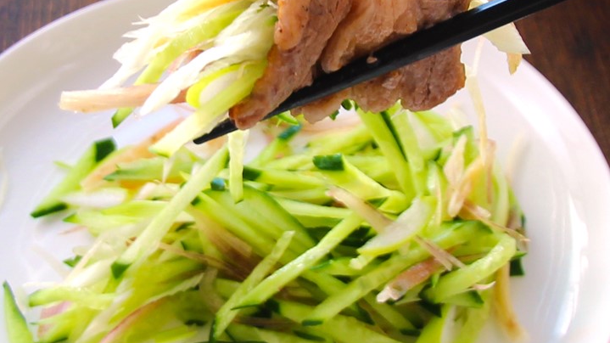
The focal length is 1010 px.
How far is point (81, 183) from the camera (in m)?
0.287
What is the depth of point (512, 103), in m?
0.300
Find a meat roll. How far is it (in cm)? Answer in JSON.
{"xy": [349, 20], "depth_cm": 20.0}
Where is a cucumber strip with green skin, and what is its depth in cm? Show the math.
Location: (388, 272)
Endpoints: (305, 323), (476, 223)
Apparent size = √((476 − 305)² + (323 − 223)²) = 198 px
Physical size ≈ 5.0 cm
Depth = focal length × physical size / apparent size = 1010 × 5.0 / 198 = 25.5 cm
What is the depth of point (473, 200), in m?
0.273
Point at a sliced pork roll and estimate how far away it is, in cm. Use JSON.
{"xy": [283, 35], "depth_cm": 18.6}
